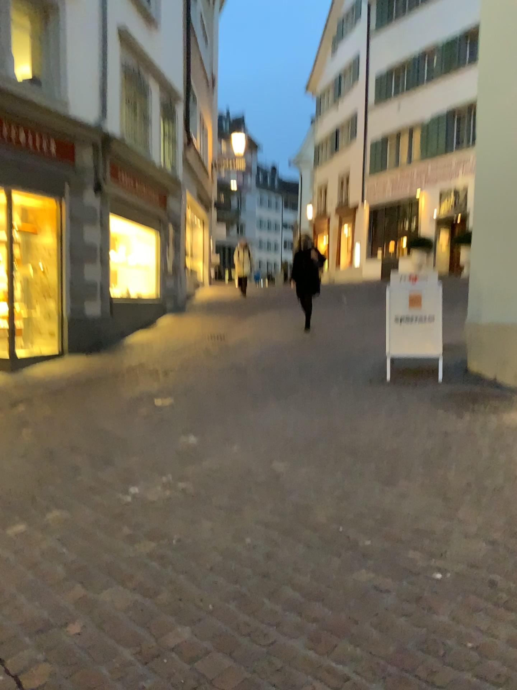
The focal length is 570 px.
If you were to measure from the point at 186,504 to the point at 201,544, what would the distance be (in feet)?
1.54

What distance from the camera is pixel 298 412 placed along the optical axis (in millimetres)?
4375

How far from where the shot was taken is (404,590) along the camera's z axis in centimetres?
212

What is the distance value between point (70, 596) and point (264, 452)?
1.70 meters

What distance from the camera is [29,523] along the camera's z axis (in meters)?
2.96

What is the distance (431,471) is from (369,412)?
104 cm

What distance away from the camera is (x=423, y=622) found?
6.38ft

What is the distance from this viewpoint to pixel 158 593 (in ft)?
7.36

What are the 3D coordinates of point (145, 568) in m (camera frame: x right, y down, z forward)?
(-0.48, 0.99, 2.43)

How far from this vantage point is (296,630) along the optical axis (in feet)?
6.32

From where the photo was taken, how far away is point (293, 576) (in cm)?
227

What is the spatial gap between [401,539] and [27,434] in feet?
10.3

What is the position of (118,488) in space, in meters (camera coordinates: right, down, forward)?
(-0.82, 0.88, 3.35)

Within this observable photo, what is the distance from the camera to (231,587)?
223cm

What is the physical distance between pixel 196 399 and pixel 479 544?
2.84 metres

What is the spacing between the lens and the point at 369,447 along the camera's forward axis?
3732mm

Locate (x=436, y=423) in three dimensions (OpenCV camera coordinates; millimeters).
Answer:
(1276, 611, 4059)
